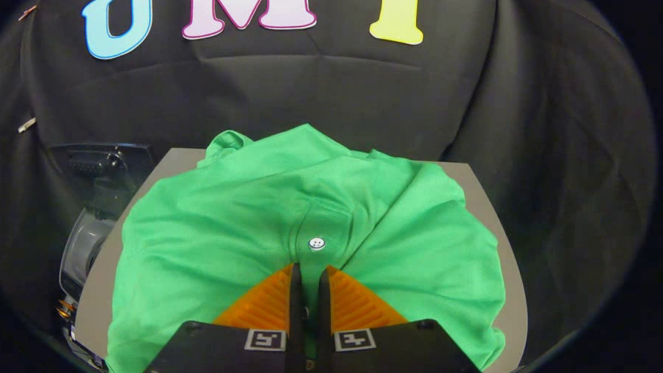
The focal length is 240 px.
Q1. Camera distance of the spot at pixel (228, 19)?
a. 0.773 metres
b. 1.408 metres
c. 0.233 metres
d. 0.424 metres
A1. d. 0.424 metres

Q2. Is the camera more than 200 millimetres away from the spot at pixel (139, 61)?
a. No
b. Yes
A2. b. Yes

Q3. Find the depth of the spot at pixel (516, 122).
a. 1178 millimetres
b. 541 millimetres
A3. b. 541 millimetres

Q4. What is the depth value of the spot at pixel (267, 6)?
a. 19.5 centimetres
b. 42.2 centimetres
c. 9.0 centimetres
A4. b. 42.2 centimetres

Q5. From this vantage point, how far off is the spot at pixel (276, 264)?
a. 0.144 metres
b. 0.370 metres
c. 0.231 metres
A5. a. 0.144 metres

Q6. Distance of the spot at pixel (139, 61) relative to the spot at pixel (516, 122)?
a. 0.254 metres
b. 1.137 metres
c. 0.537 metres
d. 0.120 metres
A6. b. 1.137 metres

